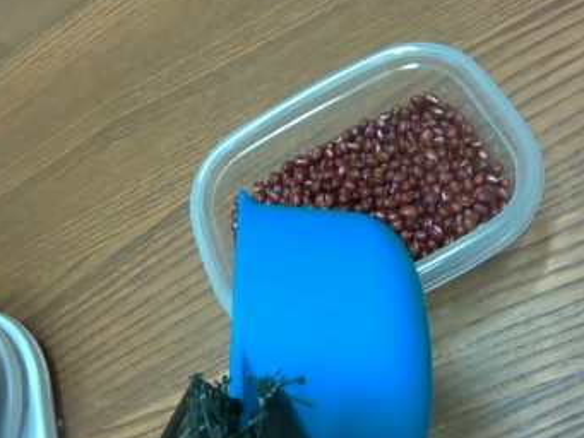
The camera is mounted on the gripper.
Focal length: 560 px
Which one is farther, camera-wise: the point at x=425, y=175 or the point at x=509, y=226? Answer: The point at x=425, y=175
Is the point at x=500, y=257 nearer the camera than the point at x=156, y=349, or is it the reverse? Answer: The point at x=500, y=257
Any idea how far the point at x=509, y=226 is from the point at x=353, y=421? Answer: 16 centimetres
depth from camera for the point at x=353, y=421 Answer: 9 centimetres
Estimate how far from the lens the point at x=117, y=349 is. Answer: 35 centimetres
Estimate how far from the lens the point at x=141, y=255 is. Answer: 37 centimetres
